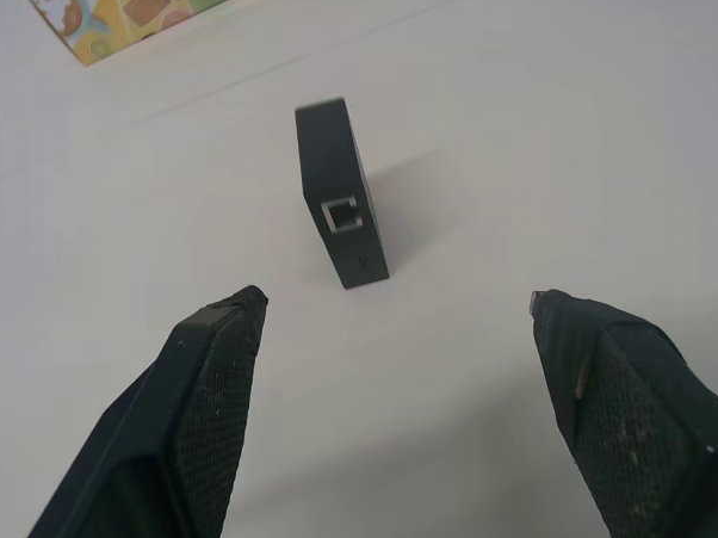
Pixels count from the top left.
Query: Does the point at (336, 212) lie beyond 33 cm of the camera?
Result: nope
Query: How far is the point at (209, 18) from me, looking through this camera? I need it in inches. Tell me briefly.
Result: From where the picture was taken, the point at (209, 18) is about 13.6 in away.
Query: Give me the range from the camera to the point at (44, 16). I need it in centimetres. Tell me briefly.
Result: The range from the camera to the point at (44, 16) is 31.9 cm.
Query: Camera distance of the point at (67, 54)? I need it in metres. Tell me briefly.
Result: The point at (67, 54) lies at roughly 0.374 m from the camera.
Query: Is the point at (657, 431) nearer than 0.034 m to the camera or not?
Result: nope
